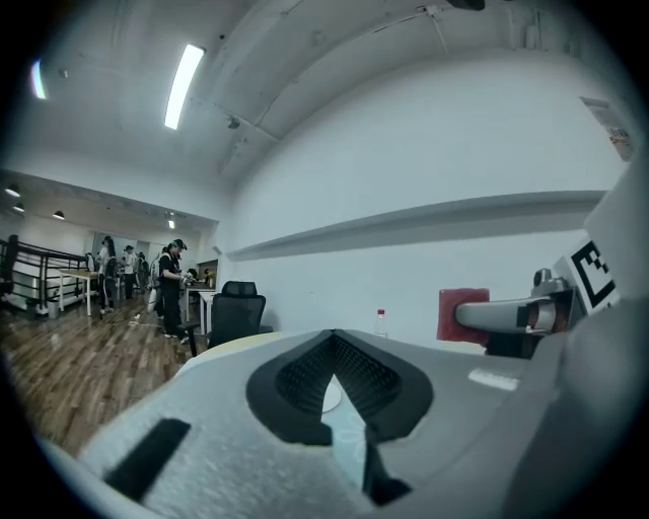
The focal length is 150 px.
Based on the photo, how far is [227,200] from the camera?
2826mm

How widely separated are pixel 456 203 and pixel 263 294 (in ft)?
6.566

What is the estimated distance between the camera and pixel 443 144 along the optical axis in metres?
0.624

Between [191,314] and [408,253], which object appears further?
[191,314]

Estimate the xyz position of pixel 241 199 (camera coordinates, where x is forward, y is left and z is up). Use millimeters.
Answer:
(2452, 1527, 1075)

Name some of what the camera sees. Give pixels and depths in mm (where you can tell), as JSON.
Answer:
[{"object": "black office chair", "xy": [236, 309], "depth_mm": 1309}, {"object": "meat", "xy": [447, 304]}]

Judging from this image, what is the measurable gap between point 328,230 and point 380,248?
0.430m

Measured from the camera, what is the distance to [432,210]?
28.23 inches

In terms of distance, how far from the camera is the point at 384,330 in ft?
2.081

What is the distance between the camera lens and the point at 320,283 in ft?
4.069

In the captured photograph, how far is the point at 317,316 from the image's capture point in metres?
1.212

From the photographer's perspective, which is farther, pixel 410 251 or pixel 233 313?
pixel 233 313

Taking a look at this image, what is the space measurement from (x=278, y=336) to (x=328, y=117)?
2051 mm

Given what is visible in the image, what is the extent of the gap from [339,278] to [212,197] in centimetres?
314.0

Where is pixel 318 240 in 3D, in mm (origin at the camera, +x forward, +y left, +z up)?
(1317, 67, 156)

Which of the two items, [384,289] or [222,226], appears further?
[222,226]

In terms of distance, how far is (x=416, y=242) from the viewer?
2.724 feet

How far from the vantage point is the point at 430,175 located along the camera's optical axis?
67.0 centimetres
